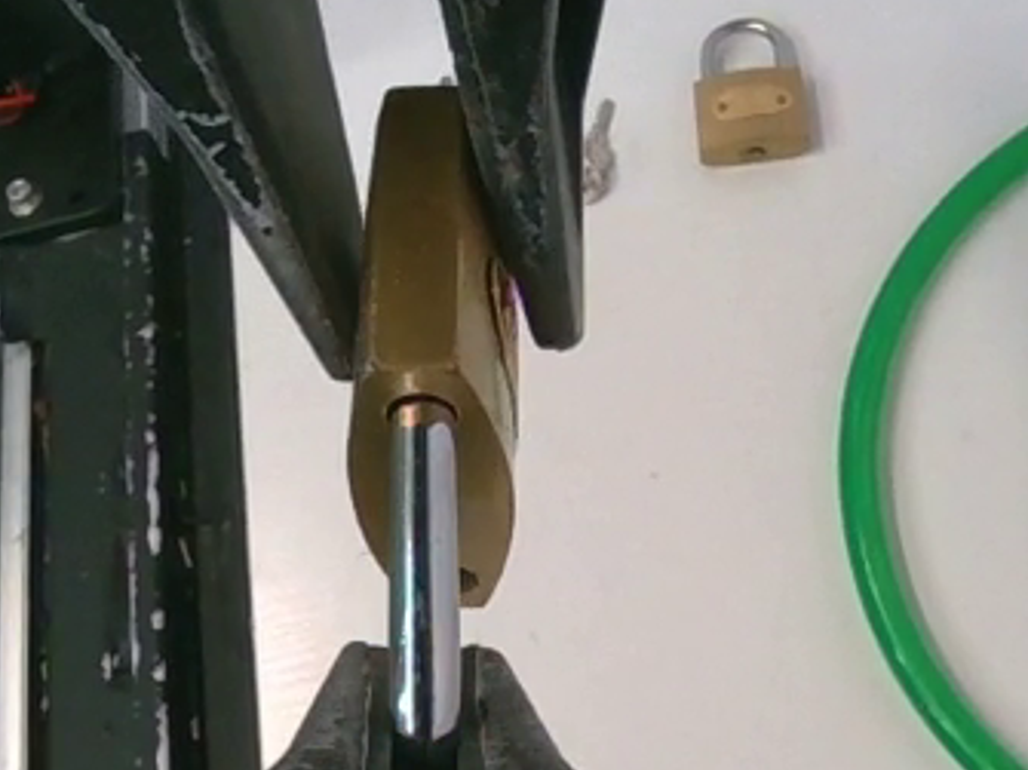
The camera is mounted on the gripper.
The width across the padlock at 753,102 works out to 3.7cm.
The distance from the camera to the padlock at 753,102 is 45.1cm.
